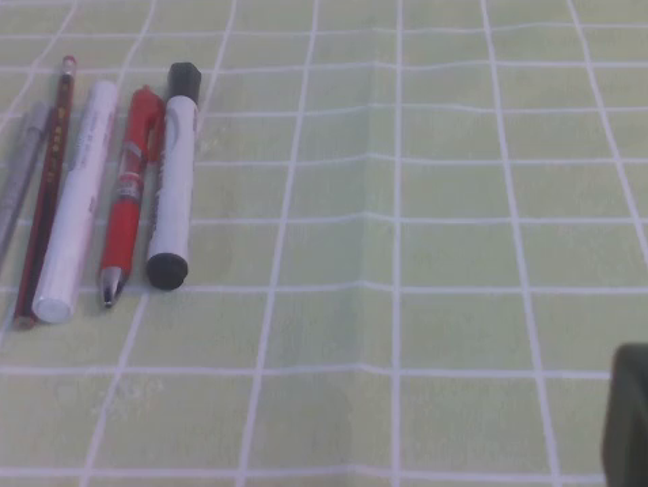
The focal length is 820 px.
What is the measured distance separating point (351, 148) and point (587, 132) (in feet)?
0.35

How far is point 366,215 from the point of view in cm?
33.8

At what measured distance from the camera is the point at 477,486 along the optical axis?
0.24 m

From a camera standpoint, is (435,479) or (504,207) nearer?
(435,479)

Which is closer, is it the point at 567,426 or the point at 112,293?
the point at 567,426

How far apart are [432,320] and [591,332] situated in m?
0.06

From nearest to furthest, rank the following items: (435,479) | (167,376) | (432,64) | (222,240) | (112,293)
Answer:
(435,479) < (167,376) < (112,293) < (222,240) < (432,64)

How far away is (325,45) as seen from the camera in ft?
1.46

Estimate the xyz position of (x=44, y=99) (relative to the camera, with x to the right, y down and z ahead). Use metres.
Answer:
(-0.139, -0.072, 0.420)

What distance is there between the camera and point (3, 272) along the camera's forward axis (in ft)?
1.07

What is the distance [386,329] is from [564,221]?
9.2 centimetres

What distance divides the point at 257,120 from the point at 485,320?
0.16 meters

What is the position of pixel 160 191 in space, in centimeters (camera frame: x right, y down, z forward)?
(-6.6, -2.1, 33.8)

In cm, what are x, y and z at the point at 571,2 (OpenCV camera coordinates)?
(14.0, -13.6, 46.3)

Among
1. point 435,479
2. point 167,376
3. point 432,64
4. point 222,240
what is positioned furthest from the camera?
point 432,64

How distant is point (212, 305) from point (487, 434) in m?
0.11

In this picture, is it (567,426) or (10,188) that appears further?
(10,188)

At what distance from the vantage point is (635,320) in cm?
28.6

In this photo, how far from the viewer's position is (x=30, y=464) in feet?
0.85

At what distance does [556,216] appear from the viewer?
13.00 inches

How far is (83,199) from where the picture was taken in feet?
1.11

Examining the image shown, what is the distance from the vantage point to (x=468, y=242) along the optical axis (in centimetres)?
32.2

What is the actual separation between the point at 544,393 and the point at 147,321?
0.14 metres
